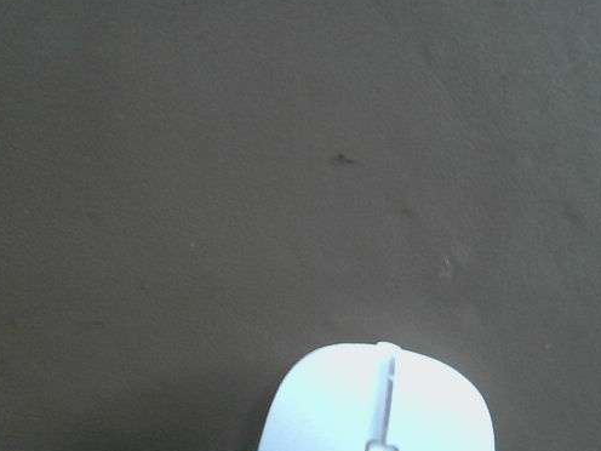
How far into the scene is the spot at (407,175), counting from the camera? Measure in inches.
5.6 inches or so.
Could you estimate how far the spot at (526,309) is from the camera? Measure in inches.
The depth is 5.7 inches.
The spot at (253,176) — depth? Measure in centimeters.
Depth: 14.3 centimeters.
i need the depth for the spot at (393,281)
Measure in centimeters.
The depth is 14.5 centimeters.
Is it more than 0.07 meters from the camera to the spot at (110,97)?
yep
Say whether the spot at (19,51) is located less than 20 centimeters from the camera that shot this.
yep
